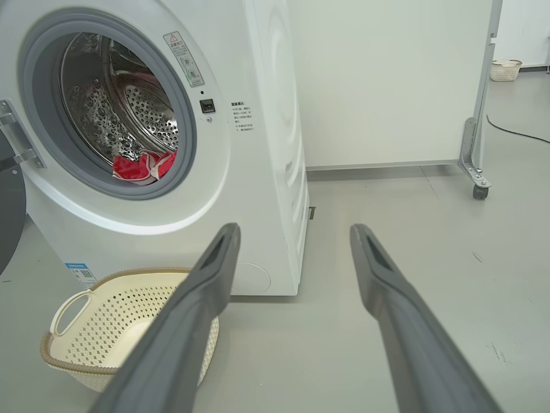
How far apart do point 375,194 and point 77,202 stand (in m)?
0.80

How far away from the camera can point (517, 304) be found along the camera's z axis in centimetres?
50.7

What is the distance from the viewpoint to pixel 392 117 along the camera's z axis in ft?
2.87

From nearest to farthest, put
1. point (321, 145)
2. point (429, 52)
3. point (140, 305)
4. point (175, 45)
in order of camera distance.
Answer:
1. point (175, 45)
2. point (140, 305)
3. point (429, 52)
4. point (321, 145)

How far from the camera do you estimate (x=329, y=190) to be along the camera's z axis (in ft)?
3.21

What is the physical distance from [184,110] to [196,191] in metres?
0.14

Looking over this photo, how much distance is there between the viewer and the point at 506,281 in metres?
0.55

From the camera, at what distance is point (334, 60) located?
817 mm

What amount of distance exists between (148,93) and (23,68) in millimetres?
272

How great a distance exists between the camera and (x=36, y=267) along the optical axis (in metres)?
0.86

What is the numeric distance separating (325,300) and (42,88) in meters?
0.64

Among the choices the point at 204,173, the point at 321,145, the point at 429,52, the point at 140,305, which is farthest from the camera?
the point at 321,145

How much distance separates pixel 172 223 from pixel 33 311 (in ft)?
1.65

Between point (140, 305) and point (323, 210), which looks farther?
point (323, 210)

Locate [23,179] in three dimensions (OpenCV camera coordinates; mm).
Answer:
(-436, -47, 487)

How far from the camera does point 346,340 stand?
1.671ft

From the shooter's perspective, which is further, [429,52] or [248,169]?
[429,52]

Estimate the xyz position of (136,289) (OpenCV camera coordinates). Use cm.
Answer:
(-28.6, 17.0, 58.9)

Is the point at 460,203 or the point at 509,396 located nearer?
the point at 509,396

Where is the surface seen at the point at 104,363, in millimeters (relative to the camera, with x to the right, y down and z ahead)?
(-325, 298, 538)

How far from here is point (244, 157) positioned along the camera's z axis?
1.430 feet

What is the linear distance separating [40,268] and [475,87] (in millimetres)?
1393

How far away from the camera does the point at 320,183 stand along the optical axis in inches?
40.64
